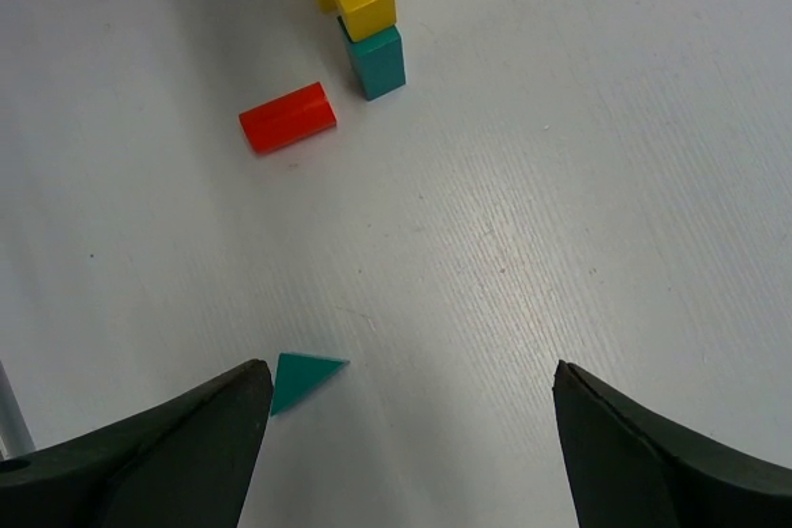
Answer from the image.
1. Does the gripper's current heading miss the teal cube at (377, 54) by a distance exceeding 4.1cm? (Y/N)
N
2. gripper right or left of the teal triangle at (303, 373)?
right
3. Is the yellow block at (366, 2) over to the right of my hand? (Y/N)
N
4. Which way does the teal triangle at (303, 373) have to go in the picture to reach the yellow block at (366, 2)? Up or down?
up
